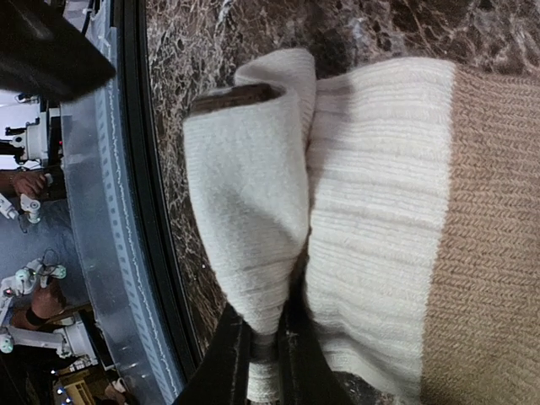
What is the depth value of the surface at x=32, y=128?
Looks like 64.2 centimeters.
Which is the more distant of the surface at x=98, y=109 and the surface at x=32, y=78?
The surface at x=98, y=109 is deeper.
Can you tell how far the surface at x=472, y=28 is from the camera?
Its depth is about 4.2 centimeters.
